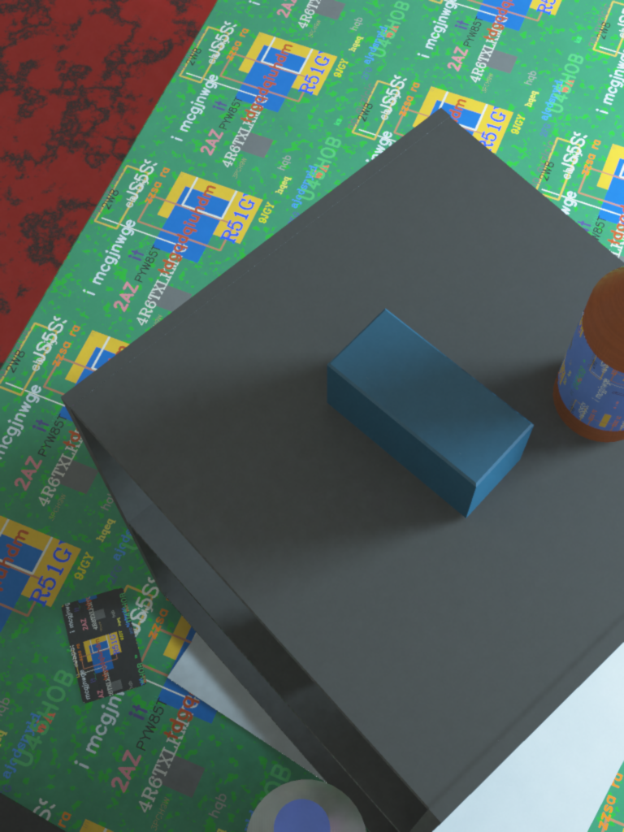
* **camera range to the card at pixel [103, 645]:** 37.3 inches
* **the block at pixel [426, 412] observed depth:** 21.7 inches
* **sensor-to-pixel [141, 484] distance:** 23.2 inches
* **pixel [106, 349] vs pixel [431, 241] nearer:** Pixel [431, 241]
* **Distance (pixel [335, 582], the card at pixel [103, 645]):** 17.2 inches
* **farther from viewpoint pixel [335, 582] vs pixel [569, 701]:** Pixel [569, 701]
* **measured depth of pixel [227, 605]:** 29.8 inches
